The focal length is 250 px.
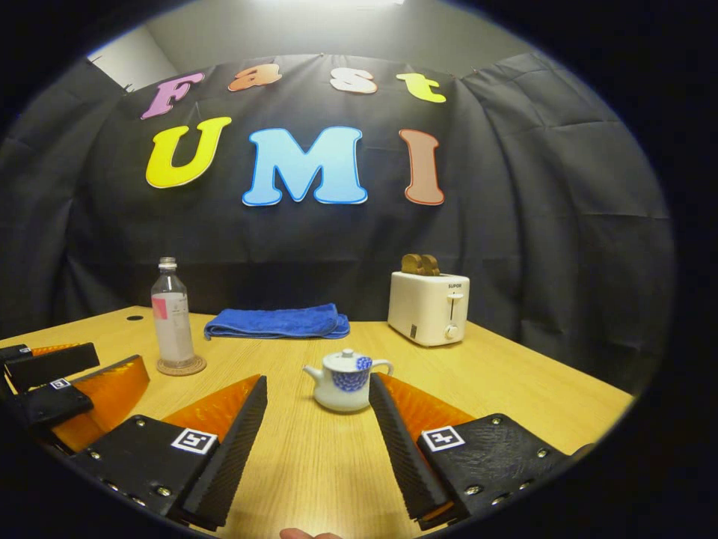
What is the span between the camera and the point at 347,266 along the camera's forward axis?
669 millimetres

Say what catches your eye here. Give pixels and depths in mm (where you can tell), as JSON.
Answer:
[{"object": "wooden table", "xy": [532, 389]}, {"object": "white toaster", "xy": [428, 307], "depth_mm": 474}, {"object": "bottle", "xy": [172, 322], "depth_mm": 259}, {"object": "coaster", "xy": [181, 366], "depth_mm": 276}, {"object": "folded blue towel", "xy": [278, 322], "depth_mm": 531}, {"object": "teapot", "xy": [345, 382], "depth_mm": 242}]

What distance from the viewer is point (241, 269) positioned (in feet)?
2.001

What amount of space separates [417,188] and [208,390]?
2.559 ft

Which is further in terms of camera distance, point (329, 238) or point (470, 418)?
point (329, 238)

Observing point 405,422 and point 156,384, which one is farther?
point 156,384

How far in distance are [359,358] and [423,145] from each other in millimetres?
786

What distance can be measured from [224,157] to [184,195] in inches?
7.05

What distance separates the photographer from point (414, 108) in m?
0.707

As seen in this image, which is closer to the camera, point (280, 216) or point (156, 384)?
point (156, 384)

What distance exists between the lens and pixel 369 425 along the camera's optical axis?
223mm

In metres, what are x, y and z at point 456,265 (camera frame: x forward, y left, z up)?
(0.749, -0.326, 0.017)

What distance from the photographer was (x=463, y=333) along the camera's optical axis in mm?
489

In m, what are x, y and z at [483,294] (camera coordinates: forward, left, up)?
(0.723, -0.422, -0.090)

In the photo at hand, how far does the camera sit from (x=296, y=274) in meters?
0.642

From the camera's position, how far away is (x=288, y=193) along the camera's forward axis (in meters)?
0.618

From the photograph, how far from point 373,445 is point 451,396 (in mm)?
153

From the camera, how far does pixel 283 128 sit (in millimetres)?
608
